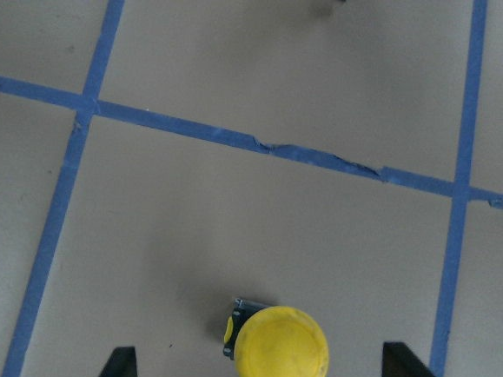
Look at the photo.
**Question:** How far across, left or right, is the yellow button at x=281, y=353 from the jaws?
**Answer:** right by 1.1 cm

